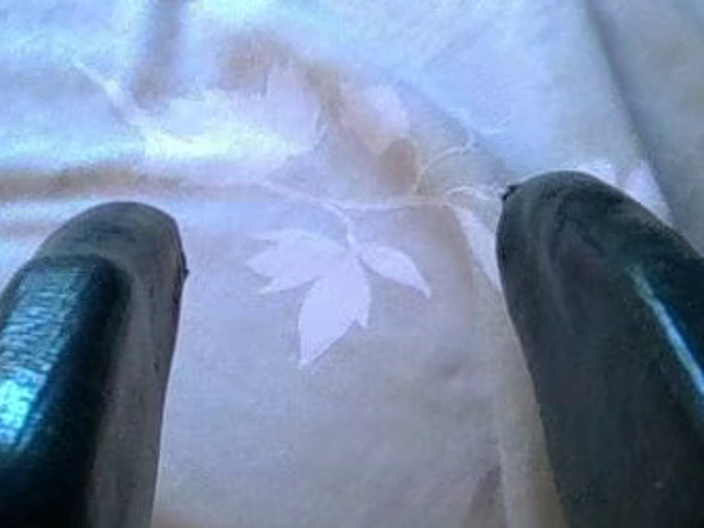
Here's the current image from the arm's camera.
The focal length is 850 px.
Q1. How much distance separates the camera from the spot at (547, 247), in cm? A rough figure will do. Leave out the unit.
A1. 9

Q2. How much distance separates the camera from the spot at (173, 245), in cm? A rough figure will do. Leave out the unit.
A2. 10

Q3. How much distance separates the camera from the spot at (284, 484), in cm? A rough figure will do. Leave out the unit.
A3. 20

Q4. How much distance separates the camera from the spot at (349, 508), in cm? A rough figure will do. Leave out the unit.
A4. 20

Q5. How much distance separates the camera from the spot at (106, 331), in cm? A rough figure will do. Leave out the unit.
A5. 7

Q6. How much distance separates the camera from the spot at (591, 49), in cm? A rough figure will do. Leave out the unit.
A6. 27

Q7. How far does the spot at (106, 331) sit from the spot at (492, 514), in cm? A rough figure will do. Leave out the unit.
A7. 14

